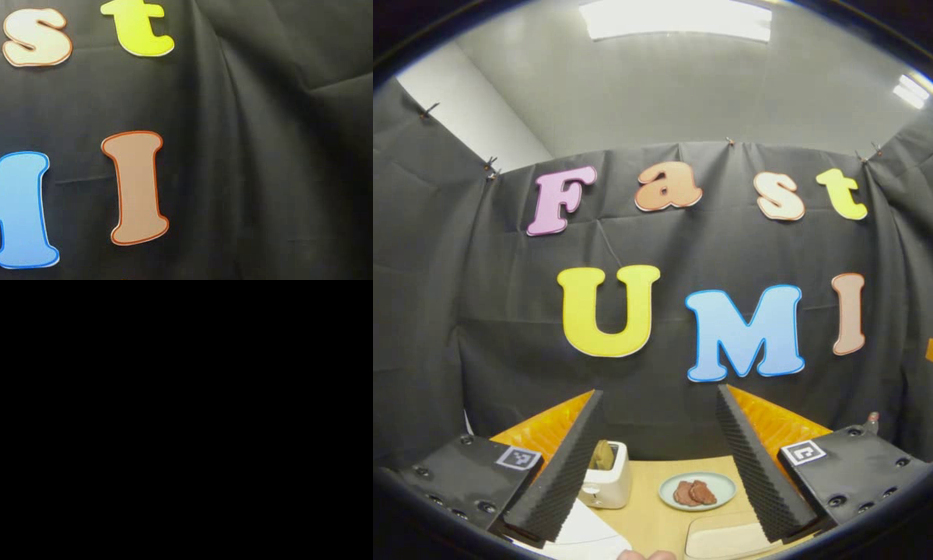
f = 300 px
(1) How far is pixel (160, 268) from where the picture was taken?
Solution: 0.692 metres
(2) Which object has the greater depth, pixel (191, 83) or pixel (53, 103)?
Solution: pixel (191, 83)
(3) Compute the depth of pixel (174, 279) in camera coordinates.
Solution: 0.712 metres
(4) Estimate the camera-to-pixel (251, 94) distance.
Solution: 0.823 metres
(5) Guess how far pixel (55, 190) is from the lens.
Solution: 0.588 metres
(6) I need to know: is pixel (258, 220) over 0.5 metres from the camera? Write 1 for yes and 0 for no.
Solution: 1
